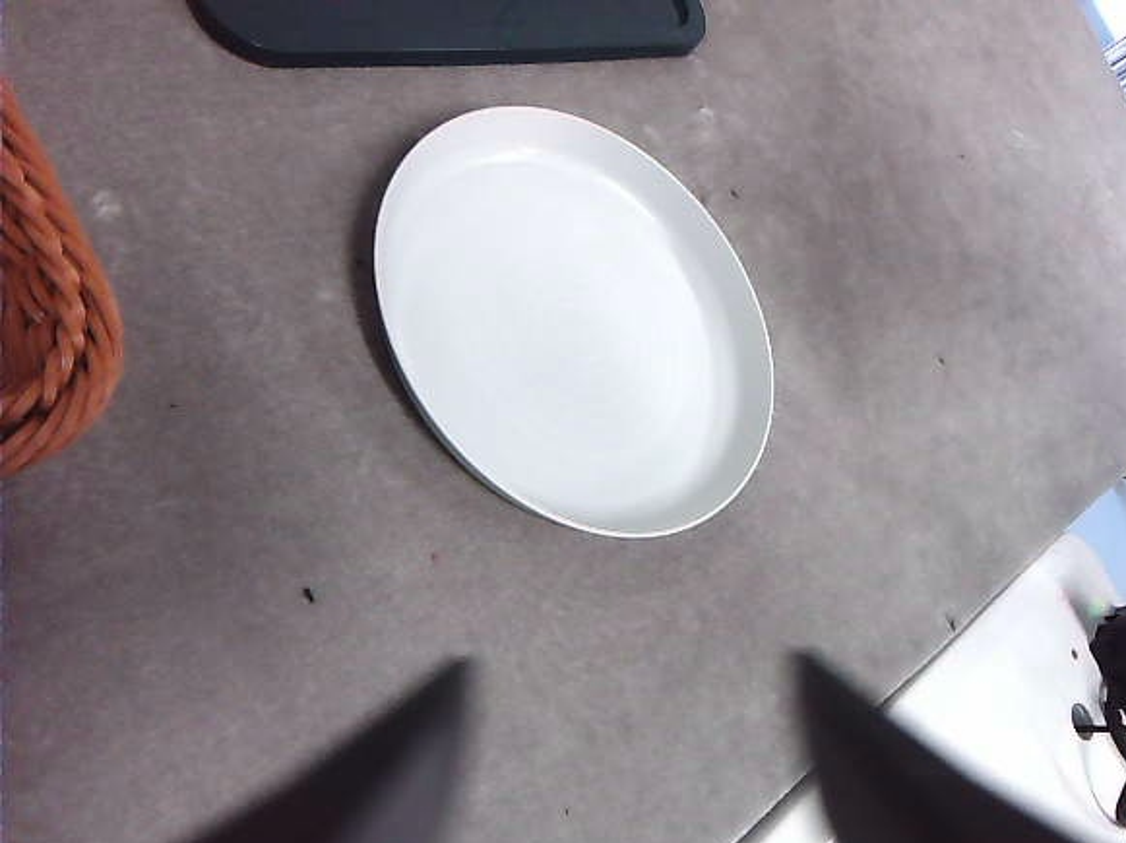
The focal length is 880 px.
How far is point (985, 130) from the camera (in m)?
0.658
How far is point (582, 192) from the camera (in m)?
0.388
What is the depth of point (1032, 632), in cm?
49.5
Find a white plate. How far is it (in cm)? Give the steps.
Position in the image: (572, 320)
Edge pixels: (405, 156), (739, 491)
Span in pixels = √((739 - 405)² + (491 - 156)²) = 473 px
Physical span ≈ 18.6 cm
Depth = focal length × physical span / span in pixels = 880 × 18.6 / 473 = 34.6 cm
